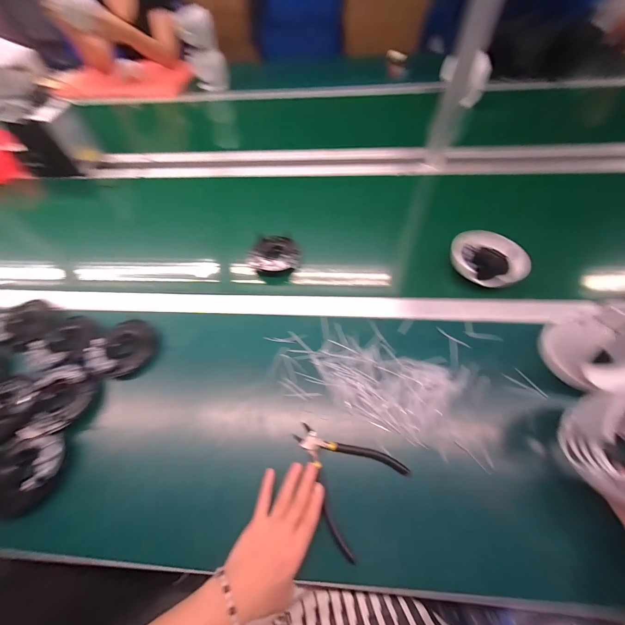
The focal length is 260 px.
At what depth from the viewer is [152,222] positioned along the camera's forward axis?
91.3 centimetres

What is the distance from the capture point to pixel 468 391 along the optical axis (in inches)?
15.62

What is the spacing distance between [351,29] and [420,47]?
0.465 meters

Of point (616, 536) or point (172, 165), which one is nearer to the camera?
point (616, 536)

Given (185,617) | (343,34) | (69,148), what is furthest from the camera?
(343,34)

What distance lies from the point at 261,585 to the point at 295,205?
1008 millimetres

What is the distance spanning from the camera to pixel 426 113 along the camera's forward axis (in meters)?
0.753

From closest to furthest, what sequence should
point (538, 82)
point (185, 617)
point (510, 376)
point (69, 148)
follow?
point (185, 617) → point (510, 376) → point (69, 148) → point (538, 82)

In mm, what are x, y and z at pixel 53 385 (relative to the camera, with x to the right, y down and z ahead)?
(-403, 113, 410)

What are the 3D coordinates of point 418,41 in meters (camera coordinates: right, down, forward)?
(0.519, -1.324, 1.291)

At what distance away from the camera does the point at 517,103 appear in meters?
1.279

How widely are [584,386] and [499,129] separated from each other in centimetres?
160.9

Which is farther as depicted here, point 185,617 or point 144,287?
point 144,287

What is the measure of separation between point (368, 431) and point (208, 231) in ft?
3.080

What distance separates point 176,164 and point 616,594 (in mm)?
1220

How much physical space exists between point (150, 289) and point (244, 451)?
2.106 ft

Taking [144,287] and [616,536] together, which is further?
[144,287]

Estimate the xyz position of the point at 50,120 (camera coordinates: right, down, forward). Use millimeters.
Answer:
(-669, -490, 674)

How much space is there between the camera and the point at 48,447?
1.174 ft

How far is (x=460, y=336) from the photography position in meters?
0.445

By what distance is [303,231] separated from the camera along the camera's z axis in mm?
1036

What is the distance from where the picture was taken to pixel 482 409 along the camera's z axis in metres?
0.385

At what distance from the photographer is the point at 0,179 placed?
2.713ft
